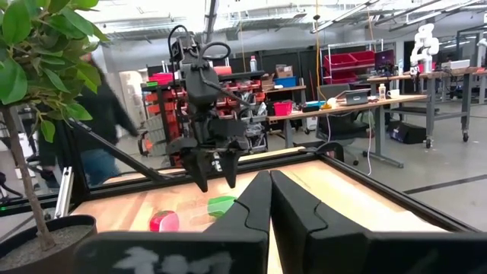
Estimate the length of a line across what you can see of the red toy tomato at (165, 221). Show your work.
Physical size ≈ 5.1 cm
Edges: (150, 221), (178, 221)
Size in the image = 178 - 150 = 28 px
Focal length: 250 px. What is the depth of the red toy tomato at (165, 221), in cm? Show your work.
Depth = focal length · physical size / size in the image = 250 · 5.1 / 28 = 45.5 cm
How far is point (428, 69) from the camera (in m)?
3.24
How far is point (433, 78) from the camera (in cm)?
316.3
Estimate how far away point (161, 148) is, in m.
3.17
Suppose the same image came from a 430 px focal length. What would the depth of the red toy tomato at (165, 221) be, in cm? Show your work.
Depth = focal length · physical size / size in the image = 430 · 5.1 / 28 = 78.3 cm
